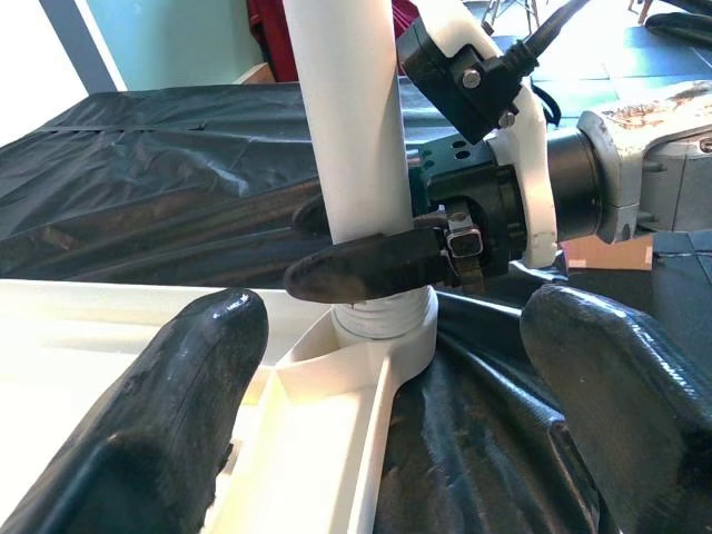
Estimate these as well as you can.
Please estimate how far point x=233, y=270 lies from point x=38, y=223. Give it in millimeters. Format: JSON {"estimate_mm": 290}
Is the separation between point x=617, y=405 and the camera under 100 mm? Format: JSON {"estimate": true}
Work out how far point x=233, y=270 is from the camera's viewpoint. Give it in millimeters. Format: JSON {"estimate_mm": 338}
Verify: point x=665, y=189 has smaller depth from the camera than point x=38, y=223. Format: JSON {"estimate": true}
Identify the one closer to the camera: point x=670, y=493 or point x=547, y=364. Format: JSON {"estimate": "point x=670, y=493"}
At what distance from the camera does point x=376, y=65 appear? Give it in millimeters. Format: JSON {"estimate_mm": 150}
